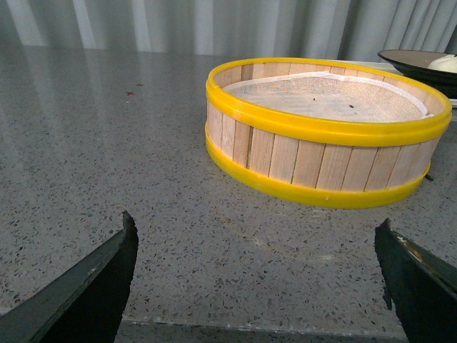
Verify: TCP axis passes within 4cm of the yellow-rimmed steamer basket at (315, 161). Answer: No.
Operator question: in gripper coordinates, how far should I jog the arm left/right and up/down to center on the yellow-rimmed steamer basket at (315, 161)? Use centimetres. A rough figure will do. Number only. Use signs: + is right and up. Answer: 5, -2
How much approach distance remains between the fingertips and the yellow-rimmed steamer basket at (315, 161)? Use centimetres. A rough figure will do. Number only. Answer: 10
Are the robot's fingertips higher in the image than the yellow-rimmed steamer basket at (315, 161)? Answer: No.
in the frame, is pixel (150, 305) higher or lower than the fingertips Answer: Lower.
